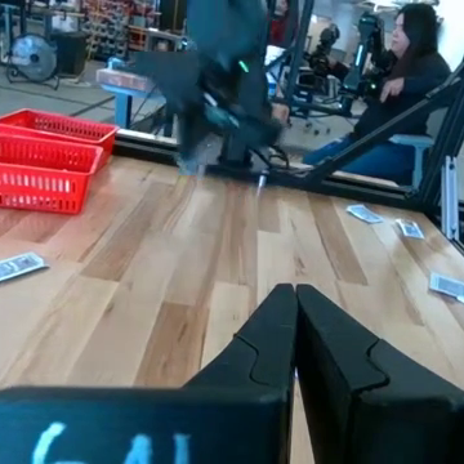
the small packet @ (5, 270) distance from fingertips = 36.5 cm
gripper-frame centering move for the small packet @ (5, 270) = left 24.6 cm and down 10.3 cm
